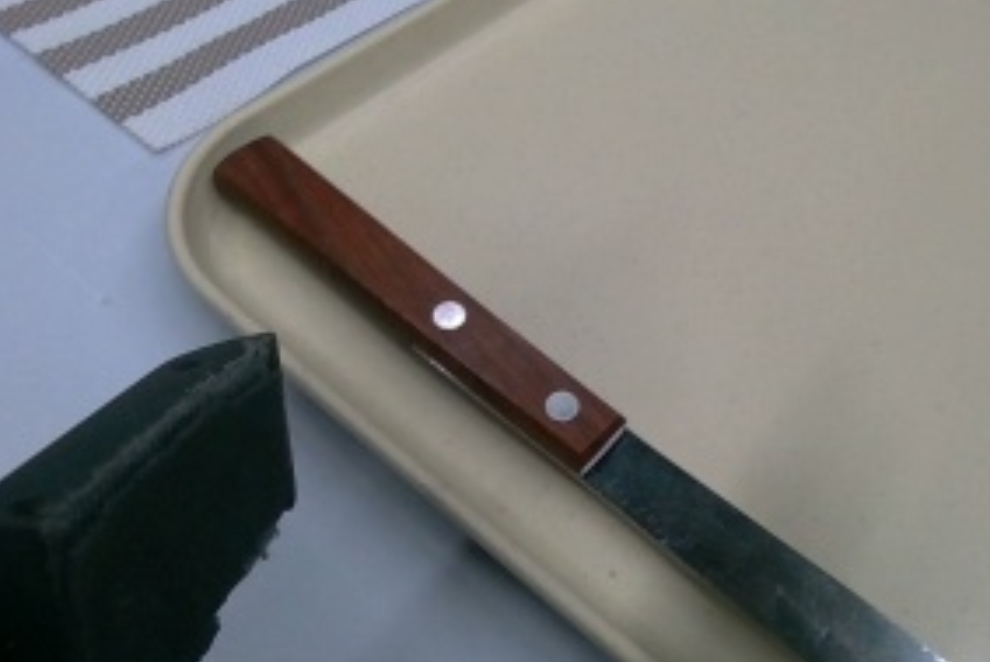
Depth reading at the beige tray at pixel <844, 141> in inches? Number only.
7.8
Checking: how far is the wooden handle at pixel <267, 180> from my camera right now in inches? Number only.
6.0
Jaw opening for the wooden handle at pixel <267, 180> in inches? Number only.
0.5
